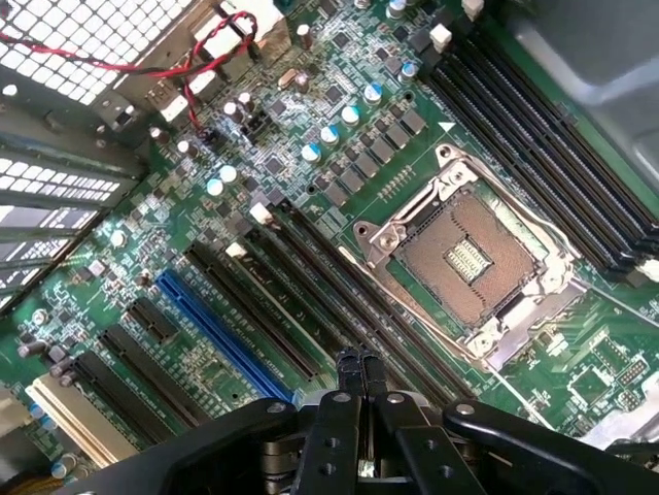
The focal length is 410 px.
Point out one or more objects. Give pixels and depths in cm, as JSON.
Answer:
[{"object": "green motherboard", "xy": [340, 207], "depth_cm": 20.2}]

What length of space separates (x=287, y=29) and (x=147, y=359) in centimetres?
17.4

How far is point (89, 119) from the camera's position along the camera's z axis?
0.557 feet

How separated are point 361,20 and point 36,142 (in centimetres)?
15.2

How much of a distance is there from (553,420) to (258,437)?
0.178m

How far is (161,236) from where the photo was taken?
20.5 cm

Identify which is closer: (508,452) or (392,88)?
(508,452)

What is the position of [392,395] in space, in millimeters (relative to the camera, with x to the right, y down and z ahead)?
(18, 41, 115)

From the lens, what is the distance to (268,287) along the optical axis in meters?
0.199

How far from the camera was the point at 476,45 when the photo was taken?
0.640 ft

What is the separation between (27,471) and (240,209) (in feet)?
0.561

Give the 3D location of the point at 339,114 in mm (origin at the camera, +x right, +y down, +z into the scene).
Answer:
(5, -68, 200)

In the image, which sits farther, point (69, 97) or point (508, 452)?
point (69, 97)

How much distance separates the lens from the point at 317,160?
200 mm

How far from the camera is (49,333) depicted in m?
0.208

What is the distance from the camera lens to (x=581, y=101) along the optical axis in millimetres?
195

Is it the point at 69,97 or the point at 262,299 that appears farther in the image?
the point at 262,299

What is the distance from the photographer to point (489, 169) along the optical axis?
0.201m
